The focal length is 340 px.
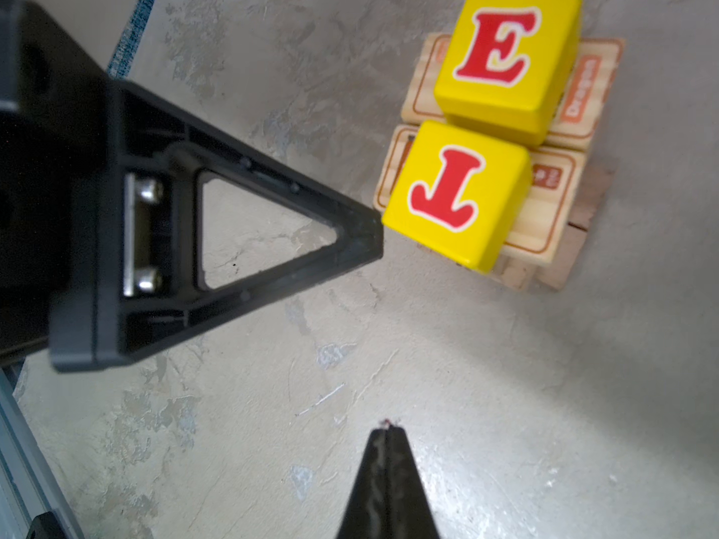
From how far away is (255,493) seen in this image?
22.3cm

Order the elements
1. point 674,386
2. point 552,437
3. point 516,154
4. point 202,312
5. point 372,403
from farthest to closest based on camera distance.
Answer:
point 372,403 > point 552,437 > point 674,386 > point 202,312 > point 516,154

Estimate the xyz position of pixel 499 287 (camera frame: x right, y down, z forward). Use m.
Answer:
(0.069, 0.008, 0.160)

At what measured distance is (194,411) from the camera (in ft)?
0.855

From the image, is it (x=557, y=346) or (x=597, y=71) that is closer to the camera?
(x=597, y=71)

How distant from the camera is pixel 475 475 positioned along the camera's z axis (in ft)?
0.514

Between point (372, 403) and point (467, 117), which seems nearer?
point (467, 117)

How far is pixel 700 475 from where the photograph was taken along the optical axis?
116 millimetres

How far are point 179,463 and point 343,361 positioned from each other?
0.159 m

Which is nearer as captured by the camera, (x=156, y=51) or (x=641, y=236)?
(x=641, y=236)

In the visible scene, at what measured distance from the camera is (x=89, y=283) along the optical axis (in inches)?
3.31

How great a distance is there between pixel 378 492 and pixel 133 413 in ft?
0.992

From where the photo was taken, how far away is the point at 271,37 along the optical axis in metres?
0.267

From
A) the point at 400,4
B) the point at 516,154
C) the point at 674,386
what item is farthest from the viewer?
the point at 400,4

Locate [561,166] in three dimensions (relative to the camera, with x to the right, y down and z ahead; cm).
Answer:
(5.5, -2.6, 8.7)

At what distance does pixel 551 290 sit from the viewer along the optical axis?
0.148m

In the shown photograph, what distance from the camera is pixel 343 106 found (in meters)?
0.222

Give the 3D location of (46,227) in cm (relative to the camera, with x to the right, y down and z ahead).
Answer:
(-6.8, -0.9, 8.0)

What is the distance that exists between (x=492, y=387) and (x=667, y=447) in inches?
2.61

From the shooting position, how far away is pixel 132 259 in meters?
0.087

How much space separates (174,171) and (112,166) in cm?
1.4

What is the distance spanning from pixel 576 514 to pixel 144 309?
0.172m

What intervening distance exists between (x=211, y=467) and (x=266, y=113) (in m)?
0.241
